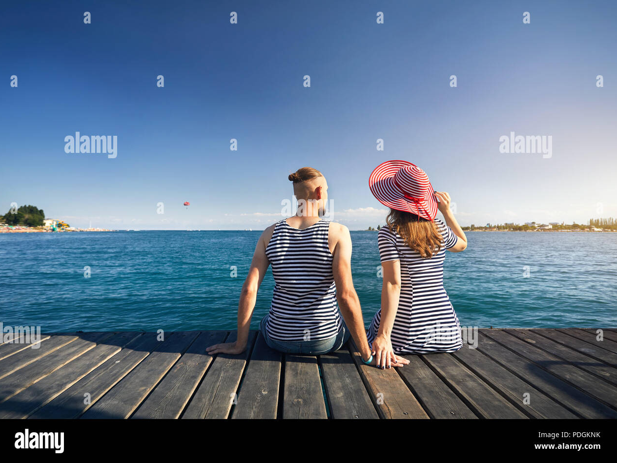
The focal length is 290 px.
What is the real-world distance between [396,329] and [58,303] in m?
14.7

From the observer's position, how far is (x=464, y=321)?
980 cm

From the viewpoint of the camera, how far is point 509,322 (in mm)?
9676

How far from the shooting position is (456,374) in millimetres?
2412

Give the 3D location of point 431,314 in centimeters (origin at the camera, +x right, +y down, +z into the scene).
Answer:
(111, 75, 260)

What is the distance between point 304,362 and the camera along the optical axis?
2629 mm

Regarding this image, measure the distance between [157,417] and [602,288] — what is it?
19185mm

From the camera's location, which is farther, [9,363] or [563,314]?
[563,314]

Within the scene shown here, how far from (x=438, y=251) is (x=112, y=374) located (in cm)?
303

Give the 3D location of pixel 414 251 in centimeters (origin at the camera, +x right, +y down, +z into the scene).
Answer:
(92, 17, 249)

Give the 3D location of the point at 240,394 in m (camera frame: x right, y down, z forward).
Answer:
(-0.50, 1.20, 2.13)

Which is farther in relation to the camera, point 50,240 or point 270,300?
point 50,240

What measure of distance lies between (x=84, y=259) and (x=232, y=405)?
35368 mm

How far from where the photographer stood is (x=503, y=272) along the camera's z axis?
1968cm

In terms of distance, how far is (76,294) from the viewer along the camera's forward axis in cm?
1383

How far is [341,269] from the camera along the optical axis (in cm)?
236

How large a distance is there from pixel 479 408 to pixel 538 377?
0.87m

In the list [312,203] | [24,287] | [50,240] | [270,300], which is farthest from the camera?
[50,240]

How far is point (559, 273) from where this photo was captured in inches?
736

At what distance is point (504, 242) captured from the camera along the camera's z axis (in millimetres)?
55272

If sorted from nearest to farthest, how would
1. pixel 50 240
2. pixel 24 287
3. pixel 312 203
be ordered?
1. pixel 312 203
2. pixel 24 287
3. pixel 50 240

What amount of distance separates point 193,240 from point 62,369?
7847 cm

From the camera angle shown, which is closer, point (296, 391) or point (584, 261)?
point (296, 391)
